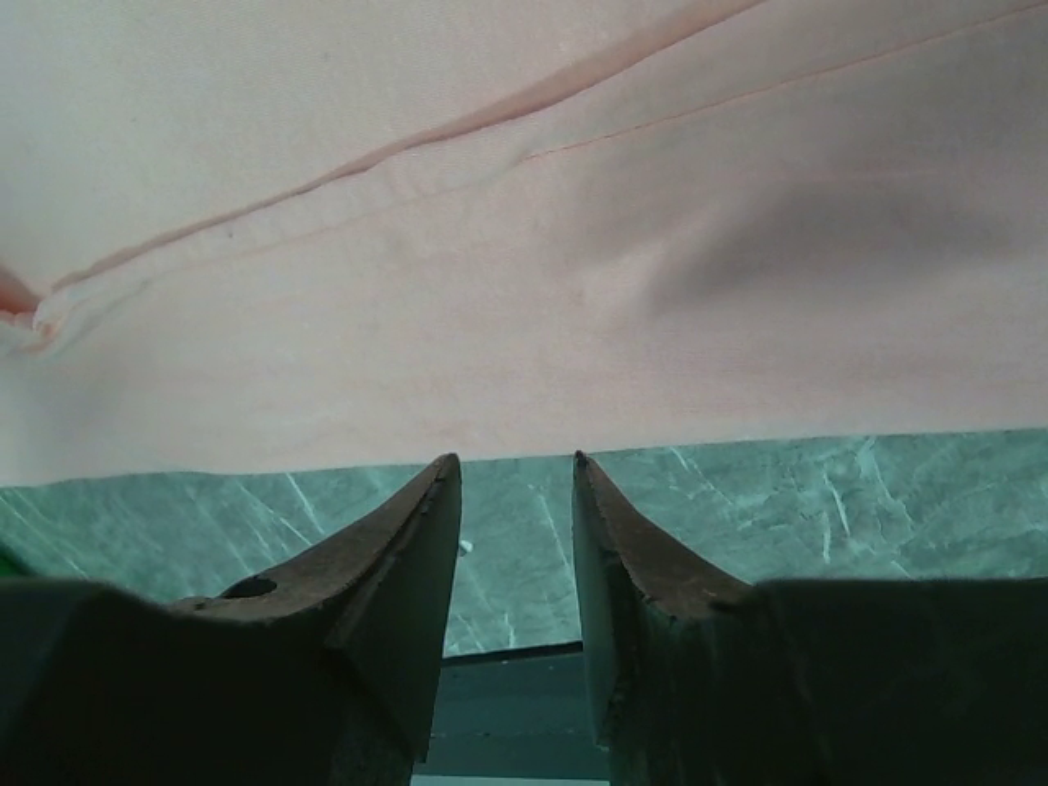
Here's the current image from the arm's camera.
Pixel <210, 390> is 0.000 m above the table.
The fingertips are 0.060 m off the table.
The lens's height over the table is 0.158 m.
